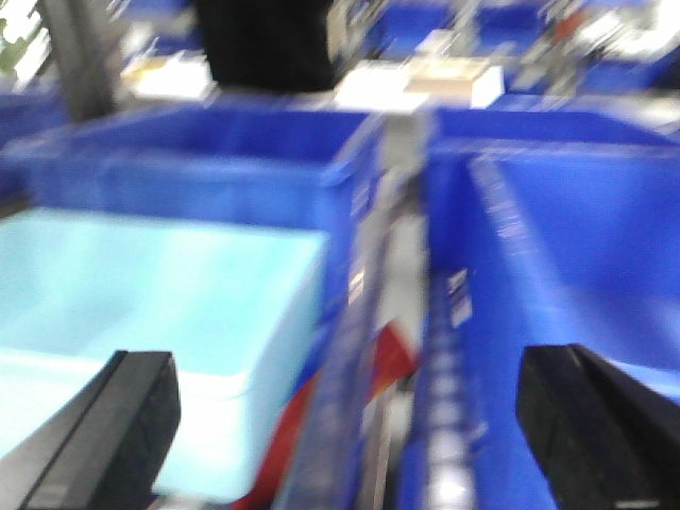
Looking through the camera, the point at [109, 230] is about 515 mm away.
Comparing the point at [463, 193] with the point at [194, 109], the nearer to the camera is the point at [463, 193].
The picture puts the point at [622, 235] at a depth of 596 mm.
